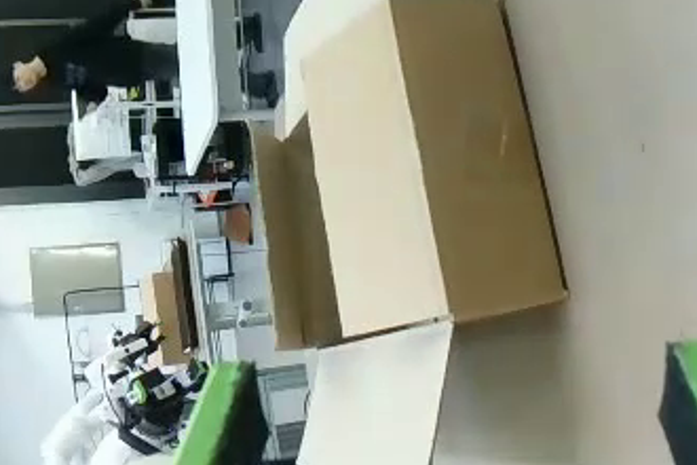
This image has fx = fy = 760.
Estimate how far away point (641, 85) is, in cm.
47.8
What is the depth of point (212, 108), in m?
1.944
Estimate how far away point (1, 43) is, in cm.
500.6
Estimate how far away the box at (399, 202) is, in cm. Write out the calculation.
Physical size ≈ 30.2 cm
Edges: (363, 12), (438, 408)
Size in pixels = sqrt((438 - 363)^2 + (408 - 12)^2) = 403 px
Distance = focal length * physical size / size in pixels = 760 * 30.2 / 403 = 57.0 cm
